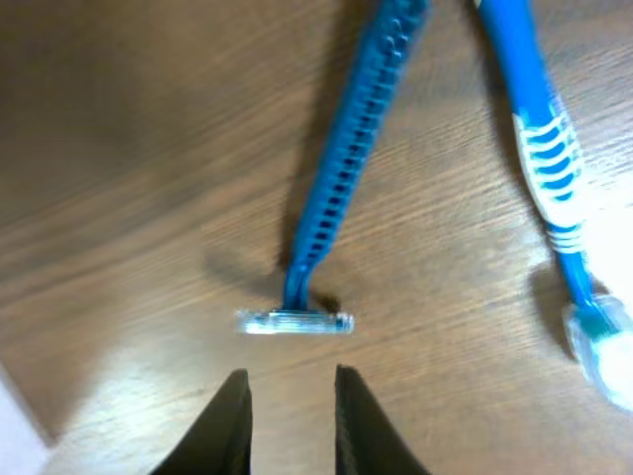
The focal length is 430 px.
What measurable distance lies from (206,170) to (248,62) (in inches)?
1.53

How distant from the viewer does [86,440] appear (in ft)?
0.70

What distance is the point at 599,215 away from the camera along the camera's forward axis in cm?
14.7

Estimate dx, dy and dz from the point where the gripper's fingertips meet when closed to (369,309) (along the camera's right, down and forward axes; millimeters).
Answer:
(28, -7, 73)

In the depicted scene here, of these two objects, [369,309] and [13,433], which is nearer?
[369,309]

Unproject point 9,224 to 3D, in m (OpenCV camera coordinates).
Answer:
(-0.122, -0.005, 0.160)

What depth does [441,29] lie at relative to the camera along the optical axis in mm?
125

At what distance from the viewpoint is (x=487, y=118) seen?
13.5cm

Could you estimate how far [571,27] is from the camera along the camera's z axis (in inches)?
4.88

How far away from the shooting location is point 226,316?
0.17 m

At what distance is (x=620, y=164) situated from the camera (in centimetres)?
13.9

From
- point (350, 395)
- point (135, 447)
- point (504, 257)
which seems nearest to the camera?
point (350, 395)

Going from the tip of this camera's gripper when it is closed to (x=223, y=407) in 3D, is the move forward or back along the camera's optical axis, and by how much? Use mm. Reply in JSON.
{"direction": "back", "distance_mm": 21}

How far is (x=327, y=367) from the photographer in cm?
18.1

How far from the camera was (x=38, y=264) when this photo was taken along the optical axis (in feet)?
0.55

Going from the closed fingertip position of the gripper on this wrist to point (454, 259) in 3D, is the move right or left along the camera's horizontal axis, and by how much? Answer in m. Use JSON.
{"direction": "right", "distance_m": 0.057}

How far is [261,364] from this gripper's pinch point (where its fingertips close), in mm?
92

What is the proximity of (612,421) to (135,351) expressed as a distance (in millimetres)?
203

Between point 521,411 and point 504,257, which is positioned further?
point 521,411

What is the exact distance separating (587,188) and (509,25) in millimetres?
60

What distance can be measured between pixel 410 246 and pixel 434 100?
50mm

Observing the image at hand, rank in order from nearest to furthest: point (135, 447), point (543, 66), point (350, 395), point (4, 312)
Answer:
point (350, 395)
point (543, 66)
point (4, 312)
point (135, 447)

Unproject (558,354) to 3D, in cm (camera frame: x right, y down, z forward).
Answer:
(9.3, 4.5, 17.1)

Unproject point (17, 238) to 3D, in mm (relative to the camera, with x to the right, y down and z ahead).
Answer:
(-121, 0, 163)

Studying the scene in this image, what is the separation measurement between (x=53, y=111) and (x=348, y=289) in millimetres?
124

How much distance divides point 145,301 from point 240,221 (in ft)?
0.19
